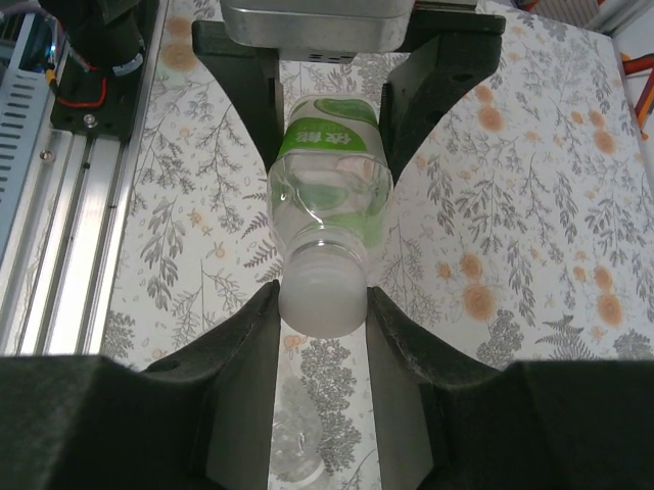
Subtracting the camera distance of the colourless bottle at 297,449 from that of the white cap at 321,294, is the result positive or negative? negative
In the OpenGL convention, where the camera looks down the negative z axis, which object has a z value nearer to zero, the colourless bottle at 297,449 or the white cap at 321,294? the white cap
